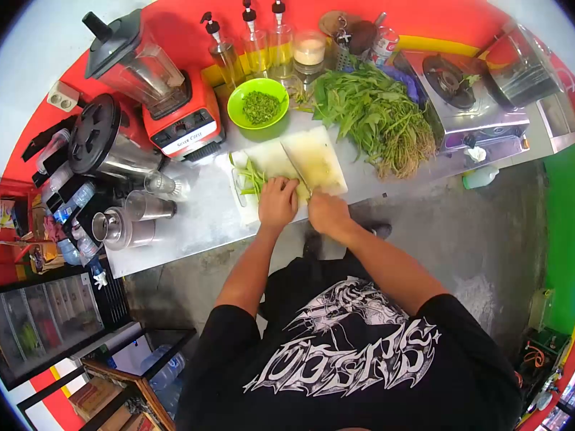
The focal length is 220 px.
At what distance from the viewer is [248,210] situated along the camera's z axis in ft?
2.00

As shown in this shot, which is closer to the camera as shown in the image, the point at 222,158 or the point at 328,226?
the point at 328,226

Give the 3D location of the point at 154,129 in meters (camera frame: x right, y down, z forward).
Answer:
(-0.339, -0.218, 0.455)

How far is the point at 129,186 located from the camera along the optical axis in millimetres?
535

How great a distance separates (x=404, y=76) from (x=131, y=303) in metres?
2.17

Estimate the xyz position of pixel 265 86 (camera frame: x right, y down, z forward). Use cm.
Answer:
(-6.6, -37.0, 55.6)

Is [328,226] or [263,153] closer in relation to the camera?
[328,226]

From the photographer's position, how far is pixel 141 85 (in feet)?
1.17

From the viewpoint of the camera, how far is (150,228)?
57.8 cm

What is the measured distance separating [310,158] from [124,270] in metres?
0.76

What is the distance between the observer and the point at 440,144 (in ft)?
1.70

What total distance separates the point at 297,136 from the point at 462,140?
1.748 feet

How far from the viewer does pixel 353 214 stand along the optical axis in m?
1.40

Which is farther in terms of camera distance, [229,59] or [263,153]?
[263,153]

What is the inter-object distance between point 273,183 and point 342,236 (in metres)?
0.23

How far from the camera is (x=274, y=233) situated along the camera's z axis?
528 millimetres

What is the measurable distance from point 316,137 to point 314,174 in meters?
0.11

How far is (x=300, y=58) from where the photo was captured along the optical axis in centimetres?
52.2

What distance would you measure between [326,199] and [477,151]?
650 mm

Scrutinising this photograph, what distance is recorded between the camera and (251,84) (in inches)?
20.61

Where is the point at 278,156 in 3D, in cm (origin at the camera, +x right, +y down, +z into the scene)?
(-2.6, -16.3, 59.8)
